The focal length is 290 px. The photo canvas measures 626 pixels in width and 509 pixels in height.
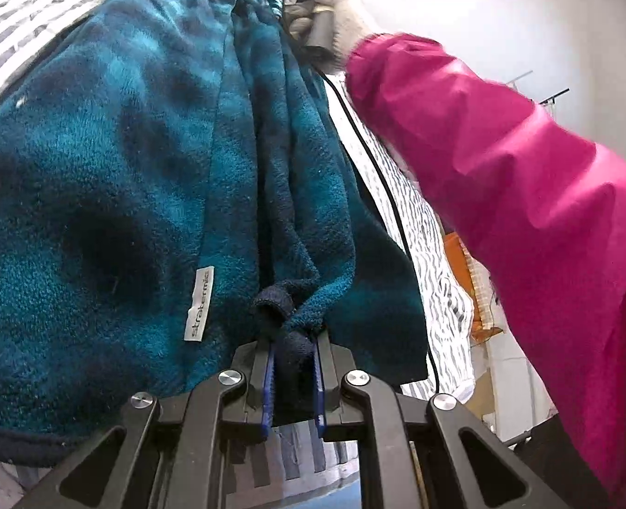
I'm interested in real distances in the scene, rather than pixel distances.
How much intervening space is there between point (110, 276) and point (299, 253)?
77mm

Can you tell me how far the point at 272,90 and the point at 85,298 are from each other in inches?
6.64

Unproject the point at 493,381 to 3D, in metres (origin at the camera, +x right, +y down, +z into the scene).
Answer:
(2.101, 1.447, 2.543)

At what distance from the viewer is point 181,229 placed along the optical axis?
11.2cm

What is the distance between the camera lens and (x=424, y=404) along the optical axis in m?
0.072

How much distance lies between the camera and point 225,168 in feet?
0.438

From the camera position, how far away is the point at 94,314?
7.5 centimetres

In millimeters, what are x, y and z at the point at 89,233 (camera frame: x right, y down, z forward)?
(-77, -7, 76)

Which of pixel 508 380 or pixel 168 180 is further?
pixel 508 380

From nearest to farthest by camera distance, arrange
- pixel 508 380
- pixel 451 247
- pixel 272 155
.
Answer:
pixel 272 155, pixel 451 247, pixel 508 380

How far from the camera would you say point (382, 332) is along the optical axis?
5.49 inches

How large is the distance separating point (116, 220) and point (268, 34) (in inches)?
8.82

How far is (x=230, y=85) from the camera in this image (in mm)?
158

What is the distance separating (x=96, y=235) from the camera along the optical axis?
0.257 feet

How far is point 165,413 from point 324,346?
0.057m

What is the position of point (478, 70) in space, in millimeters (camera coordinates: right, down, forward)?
(1364, -1454, 1628)

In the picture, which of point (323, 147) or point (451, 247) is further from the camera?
point (451, 247)

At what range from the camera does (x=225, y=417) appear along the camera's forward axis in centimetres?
6.4

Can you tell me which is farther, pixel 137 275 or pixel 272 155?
pixel 272 155

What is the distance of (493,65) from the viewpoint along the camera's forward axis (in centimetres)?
156.1

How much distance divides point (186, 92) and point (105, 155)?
76mm

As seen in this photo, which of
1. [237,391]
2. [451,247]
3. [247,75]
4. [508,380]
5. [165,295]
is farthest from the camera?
[508,380]

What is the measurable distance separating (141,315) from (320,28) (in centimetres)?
33.7
